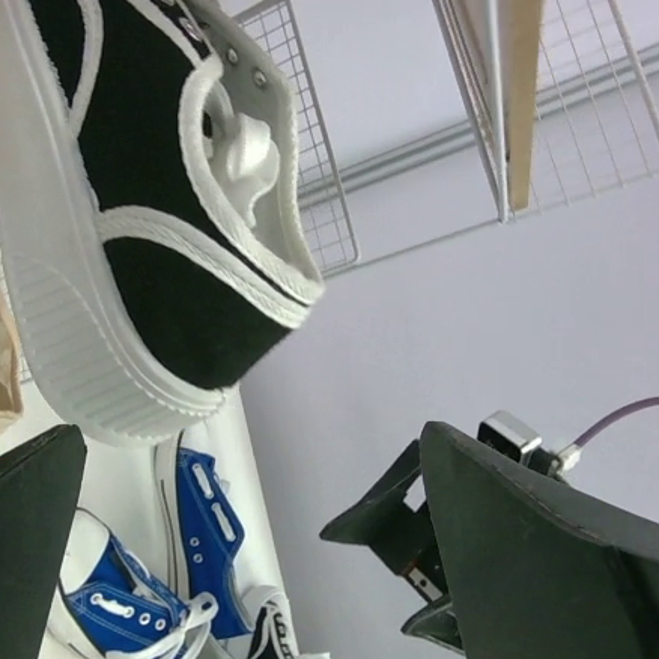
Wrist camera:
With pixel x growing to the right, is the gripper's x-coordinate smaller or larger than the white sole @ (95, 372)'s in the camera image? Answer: larger
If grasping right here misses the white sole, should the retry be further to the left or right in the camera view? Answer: left
